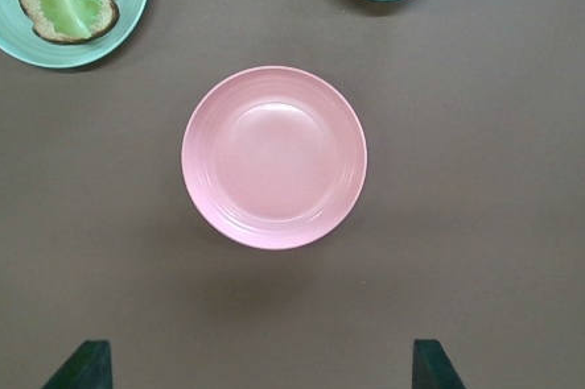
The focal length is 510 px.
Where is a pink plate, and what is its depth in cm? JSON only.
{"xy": [272, 158], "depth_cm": 57.3}
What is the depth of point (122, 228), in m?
0.583
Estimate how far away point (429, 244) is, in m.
0.584
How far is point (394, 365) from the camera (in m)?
0.597
